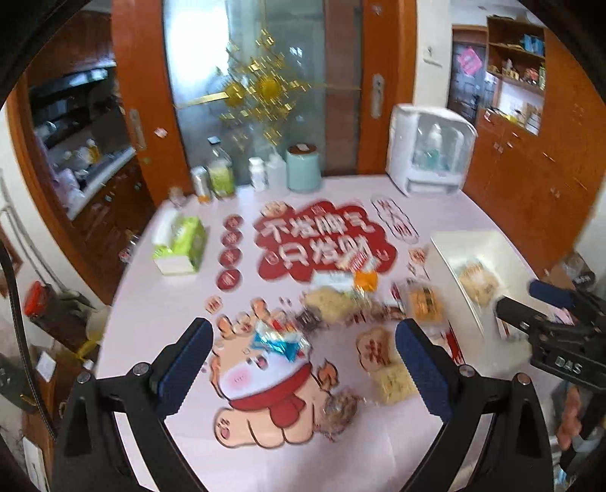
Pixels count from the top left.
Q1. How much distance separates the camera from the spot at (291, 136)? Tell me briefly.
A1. Estimated at 692 mm.

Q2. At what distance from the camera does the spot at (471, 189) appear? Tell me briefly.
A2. It's roughly 1836 mm from the lens.

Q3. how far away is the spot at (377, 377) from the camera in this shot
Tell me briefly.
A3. 303 mm.

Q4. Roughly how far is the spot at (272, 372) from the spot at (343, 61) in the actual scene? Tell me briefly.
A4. About 839 mm apart.

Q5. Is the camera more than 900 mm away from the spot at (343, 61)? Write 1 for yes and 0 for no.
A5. 0

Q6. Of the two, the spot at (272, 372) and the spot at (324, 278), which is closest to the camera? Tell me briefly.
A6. Going with the spot at (272, 372).

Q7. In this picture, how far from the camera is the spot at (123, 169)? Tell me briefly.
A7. The spot at (123, 169) sits about 1277 mm away.

